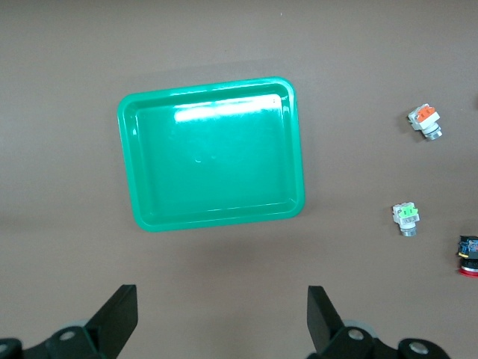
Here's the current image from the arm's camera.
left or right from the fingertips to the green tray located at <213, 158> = left
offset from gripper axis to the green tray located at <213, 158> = 5 cm left / 7 cm up
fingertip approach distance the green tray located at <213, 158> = 42 cm
